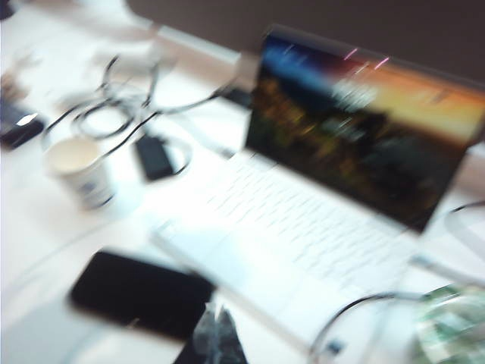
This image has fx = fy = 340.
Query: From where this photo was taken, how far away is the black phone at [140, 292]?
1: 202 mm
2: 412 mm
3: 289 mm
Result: 2
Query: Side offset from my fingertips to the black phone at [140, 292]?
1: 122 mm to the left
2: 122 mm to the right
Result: 1
